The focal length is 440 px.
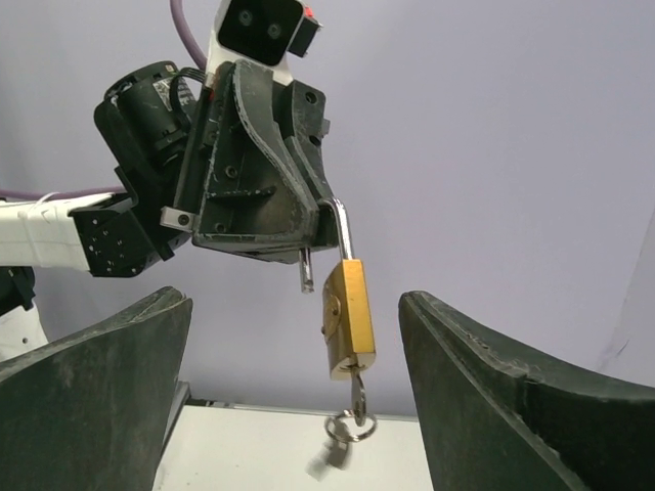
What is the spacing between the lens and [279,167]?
0.614 feet

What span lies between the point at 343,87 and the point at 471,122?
0.186 meters

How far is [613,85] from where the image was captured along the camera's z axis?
60.7 centimetres

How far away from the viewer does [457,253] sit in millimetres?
711

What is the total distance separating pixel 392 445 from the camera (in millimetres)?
736

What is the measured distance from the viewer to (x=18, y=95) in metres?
0.614

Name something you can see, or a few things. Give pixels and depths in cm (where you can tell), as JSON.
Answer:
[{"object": "key", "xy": [360, 402]}, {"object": "brass padlock", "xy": [347, 320], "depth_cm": 13.5}]

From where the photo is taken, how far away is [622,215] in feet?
2.241

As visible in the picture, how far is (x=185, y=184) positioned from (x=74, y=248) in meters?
0.175

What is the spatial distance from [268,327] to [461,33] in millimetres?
540

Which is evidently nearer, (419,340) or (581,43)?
(419,340)

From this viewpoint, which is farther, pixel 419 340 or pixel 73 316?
pixel 73 316

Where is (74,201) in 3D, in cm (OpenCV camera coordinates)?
(-21.6, -3.8, 36.2)

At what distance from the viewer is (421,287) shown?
0.737 metres

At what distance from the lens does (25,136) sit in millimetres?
637

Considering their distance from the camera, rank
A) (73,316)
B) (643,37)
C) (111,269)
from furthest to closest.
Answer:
(73,316)
(643,37)
(111,269)

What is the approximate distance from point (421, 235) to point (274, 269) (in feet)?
0.789

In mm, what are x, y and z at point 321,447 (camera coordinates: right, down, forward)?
(-10, 332, 724)
